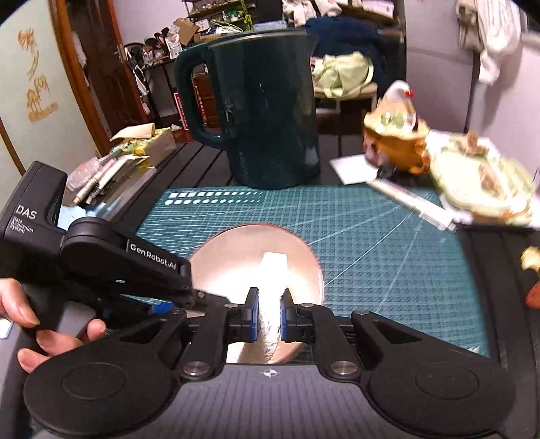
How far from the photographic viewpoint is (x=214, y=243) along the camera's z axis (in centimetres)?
18.2

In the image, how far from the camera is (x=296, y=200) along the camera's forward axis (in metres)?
0.351

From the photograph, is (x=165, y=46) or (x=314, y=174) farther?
(x=165, y=46)

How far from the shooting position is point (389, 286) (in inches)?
9.18

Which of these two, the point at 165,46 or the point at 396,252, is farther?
the point at 165,46

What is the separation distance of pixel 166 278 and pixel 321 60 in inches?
48.90

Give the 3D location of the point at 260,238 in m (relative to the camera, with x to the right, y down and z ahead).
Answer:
(-0.008, 0.001, 0.177)

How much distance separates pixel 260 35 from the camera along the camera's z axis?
0.226 m

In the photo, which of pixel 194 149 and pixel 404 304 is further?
pixel 194 149

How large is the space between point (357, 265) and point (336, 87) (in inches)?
40.79

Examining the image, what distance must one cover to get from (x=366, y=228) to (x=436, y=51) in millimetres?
1705

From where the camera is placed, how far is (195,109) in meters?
0.346

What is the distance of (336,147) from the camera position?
454 mm

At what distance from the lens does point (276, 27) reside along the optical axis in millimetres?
1217

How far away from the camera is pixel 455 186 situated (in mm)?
293

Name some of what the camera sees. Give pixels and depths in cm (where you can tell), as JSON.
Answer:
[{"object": "bowl", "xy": [297, 260]}, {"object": "sponge", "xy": [272, 304], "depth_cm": 11.8}]

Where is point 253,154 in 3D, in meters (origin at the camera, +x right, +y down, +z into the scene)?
(-0.025, -0.117, 0.347)

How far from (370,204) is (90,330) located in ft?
1.111
